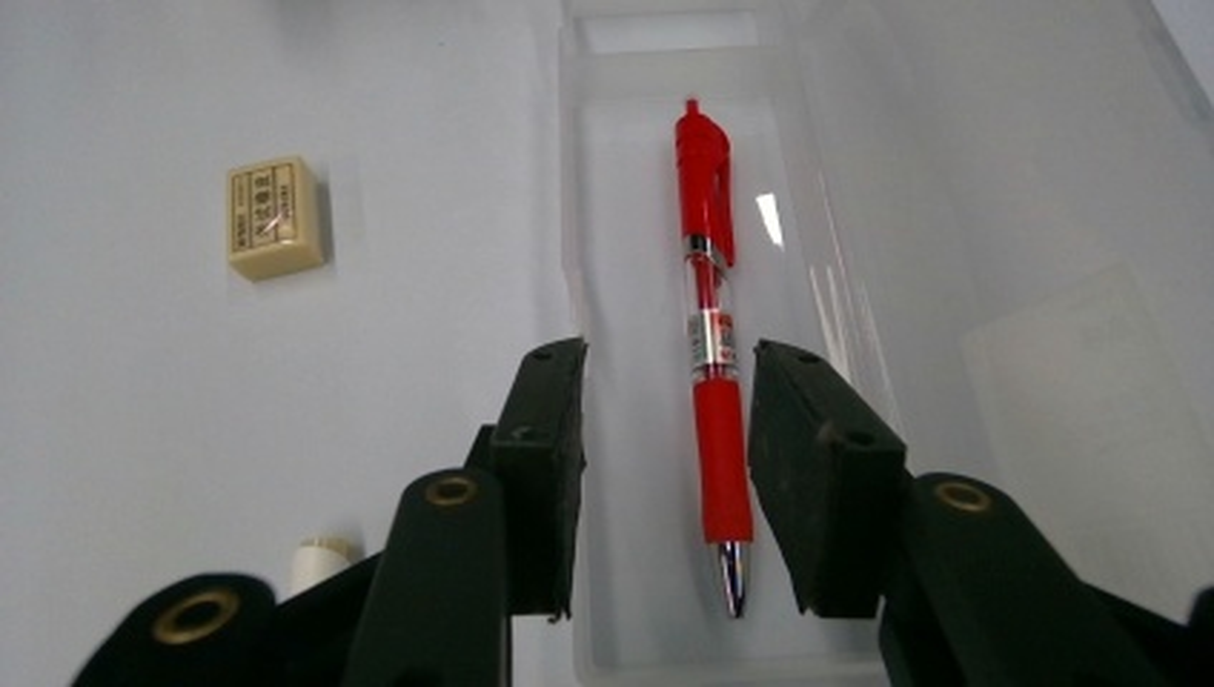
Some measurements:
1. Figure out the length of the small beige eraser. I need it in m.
0.035
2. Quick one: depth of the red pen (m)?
0.185
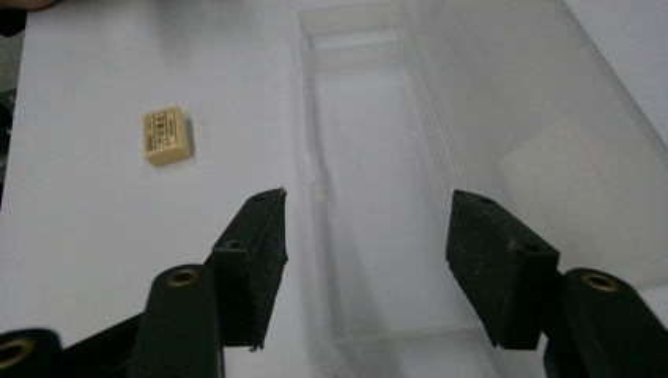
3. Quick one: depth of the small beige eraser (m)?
0.199
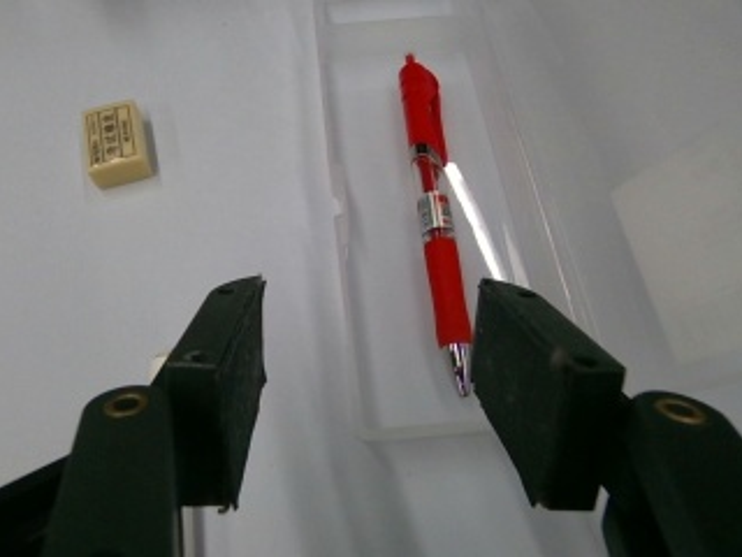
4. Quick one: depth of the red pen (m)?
0.211
